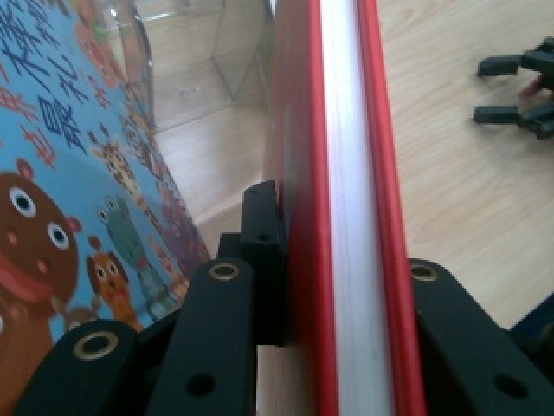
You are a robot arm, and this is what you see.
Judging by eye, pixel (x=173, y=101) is 13.0 in from the camera.
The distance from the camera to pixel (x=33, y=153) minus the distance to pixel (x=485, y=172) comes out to -11.6 in.
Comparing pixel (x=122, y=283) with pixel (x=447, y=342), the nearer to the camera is pixel (x=447, y=342).
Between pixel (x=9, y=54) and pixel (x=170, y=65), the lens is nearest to pixel (x=9, y=54).
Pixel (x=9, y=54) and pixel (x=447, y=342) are 7.1 in apart.
